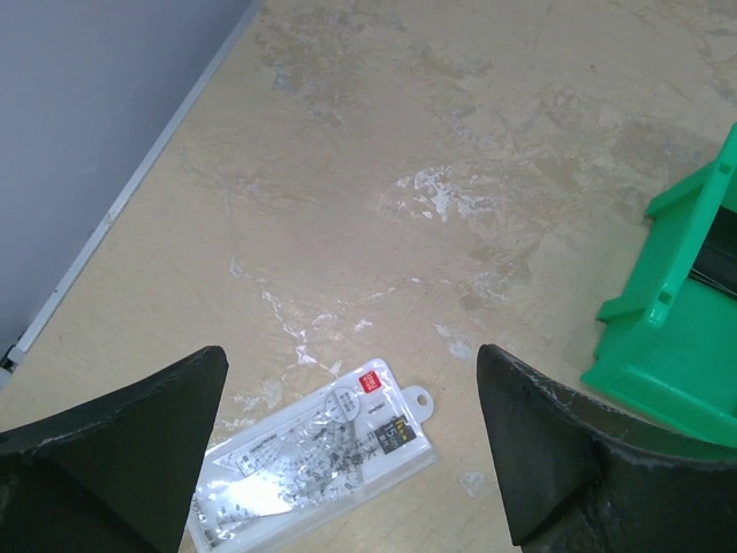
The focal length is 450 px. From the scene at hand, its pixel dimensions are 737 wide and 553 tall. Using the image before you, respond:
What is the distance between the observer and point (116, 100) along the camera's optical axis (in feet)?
1.182

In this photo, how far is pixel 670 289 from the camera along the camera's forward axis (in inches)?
9.84

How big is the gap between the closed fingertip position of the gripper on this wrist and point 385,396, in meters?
0.180

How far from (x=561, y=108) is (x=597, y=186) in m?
0.070

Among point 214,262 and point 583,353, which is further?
point 214,262

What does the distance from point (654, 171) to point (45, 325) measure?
495 mm

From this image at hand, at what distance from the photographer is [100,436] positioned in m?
0.078

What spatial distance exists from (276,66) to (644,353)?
1.210 feet

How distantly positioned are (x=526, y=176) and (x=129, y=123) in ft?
1.104

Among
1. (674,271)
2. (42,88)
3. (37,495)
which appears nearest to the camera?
(37,495)

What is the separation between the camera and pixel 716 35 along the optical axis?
367 millimetres

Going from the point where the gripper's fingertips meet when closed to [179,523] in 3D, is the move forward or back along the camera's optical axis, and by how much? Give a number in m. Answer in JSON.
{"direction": "back", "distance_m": 0.037}

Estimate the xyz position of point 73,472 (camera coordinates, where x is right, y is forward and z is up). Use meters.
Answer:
(-0.048, 0.071, -0.031)

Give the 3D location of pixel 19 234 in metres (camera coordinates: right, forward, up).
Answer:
(-0.272, 0.339, 0.035)

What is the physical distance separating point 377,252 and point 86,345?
23.3 centimetres

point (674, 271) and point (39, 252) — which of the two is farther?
point (39, 252)

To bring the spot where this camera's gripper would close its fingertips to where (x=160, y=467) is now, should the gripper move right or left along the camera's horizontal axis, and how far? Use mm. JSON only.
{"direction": "left", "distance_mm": 40}

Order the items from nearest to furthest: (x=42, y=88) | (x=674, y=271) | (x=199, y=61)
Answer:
(x=674, y=271) < (x=42, y=88) < (x=199, y=61)

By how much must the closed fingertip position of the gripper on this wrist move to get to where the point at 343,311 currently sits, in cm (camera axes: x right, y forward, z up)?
(-1.5, 18.8, 0.2)

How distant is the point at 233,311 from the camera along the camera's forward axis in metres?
0.340

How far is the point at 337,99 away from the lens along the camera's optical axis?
0.371 m

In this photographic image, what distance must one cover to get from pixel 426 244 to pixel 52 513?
11.69 inches

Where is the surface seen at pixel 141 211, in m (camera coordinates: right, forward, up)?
(-0.189, 0.360, 0.056)

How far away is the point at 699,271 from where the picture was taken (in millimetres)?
318

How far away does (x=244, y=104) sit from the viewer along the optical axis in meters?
0.375

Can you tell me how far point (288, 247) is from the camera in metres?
0.348

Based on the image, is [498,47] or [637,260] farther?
[498,47]
